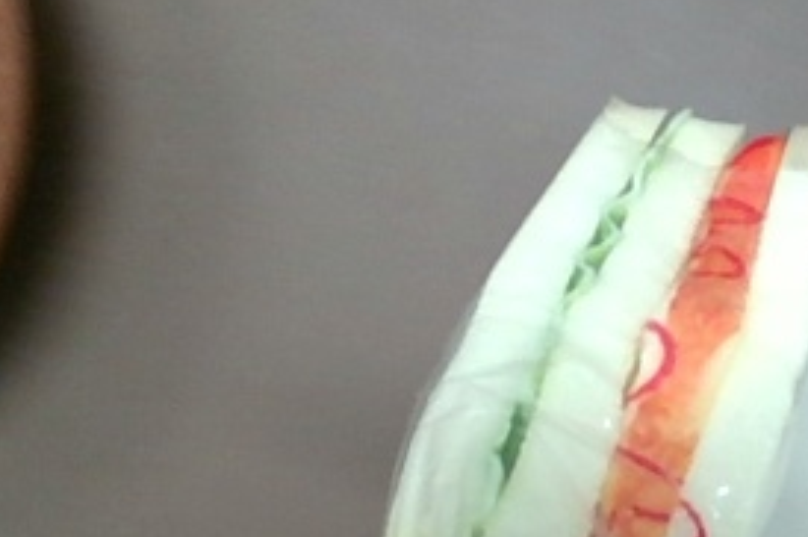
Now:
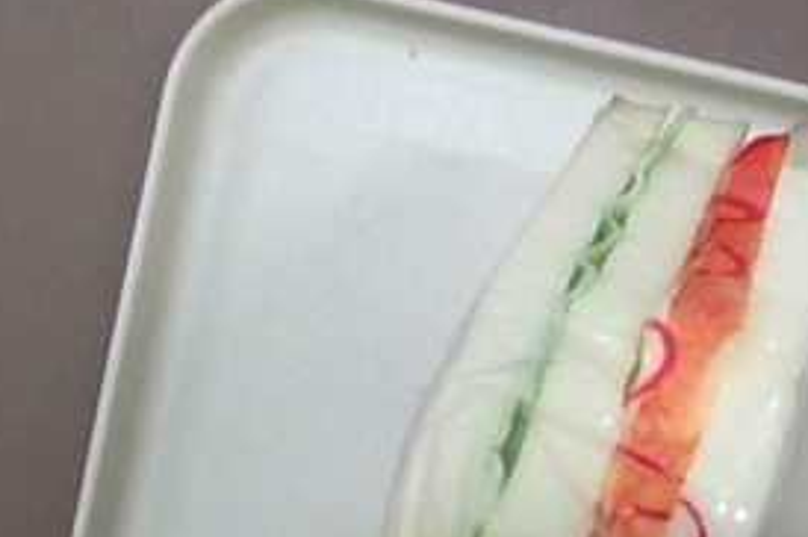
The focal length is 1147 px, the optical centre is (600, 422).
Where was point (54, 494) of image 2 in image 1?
hidden
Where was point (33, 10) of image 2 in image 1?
hidden
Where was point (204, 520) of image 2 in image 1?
out of view
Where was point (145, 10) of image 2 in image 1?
hidden
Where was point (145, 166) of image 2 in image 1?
hidden
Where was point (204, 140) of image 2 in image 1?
hidden
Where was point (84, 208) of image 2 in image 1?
hidden
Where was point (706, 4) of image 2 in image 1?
out of view
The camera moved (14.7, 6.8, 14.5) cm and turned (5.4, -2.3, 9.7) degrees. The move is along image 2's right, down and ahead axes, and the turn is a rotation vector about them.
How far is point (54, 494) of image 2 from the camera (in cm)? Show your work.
In image 1: hidden, so can't triangulate
Estimated depth ≈ 29.3 cm
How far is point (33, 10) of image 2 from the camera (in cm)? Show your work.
In image 1: hidden, so can't triangulate
Estimated depth ≈ 28.5 cm
